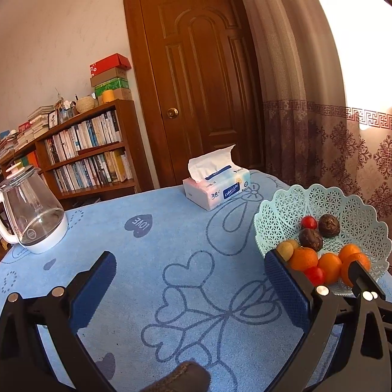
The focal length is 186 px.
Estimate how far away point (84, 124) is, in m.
1.03
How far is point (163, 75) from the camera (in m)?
1.01
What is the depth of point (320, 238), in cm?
21.3
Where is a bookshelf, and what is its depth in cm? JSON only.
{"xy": [86, 153], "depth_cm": 107.2}
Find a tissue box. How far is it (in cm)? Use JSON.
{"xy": [216, 189], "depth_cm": 35.8}
